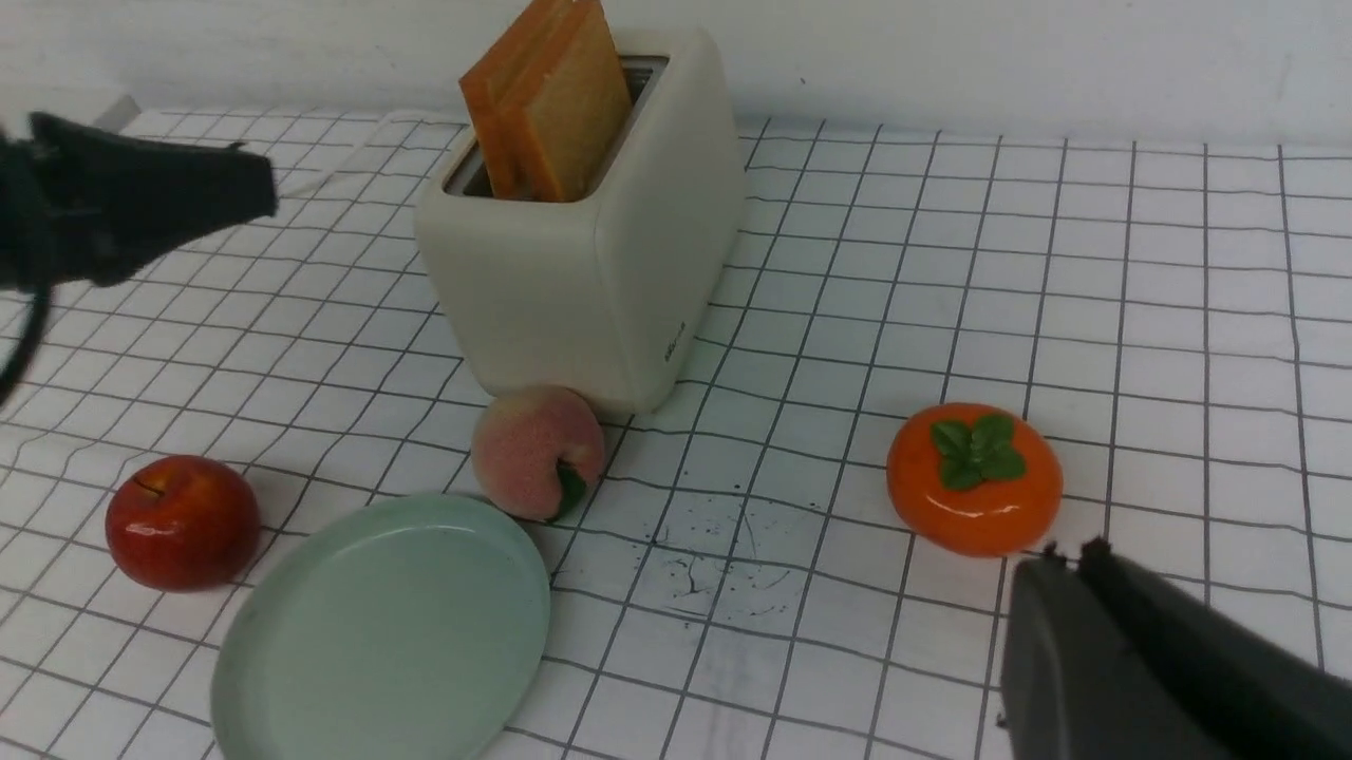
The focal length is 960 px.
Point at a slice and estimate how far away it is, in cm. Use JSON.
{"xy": [565, 103], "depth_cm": 51.6}
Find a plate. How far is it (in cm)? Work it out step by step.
Location: (382, 647)
Opposite edges: (230, 627), (547, 627)
Size in the image = 547 − 230 = 317 px
Real size ≈ 18.6 cm
Distance from the camera = focal length × real size / size in the image = 960 × 18.6 / 317 = 56.3 cm
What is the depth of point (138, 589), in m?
0.595
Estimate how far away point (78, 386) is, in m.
0.739
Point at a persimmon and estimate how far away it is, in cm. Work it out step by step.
Location: (974, 468)
Opposite edges: (894, 439), (1053, 518)
Size in the image = √((1053 − 894)² + (518 − 439)²) = 178 px
Real size ≈ 8.7 cm
Distance from the camera = focal length × real size / size in the image = 960 × 8.7 / 178 = 46.9 cm
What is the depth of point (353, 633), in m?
0.545
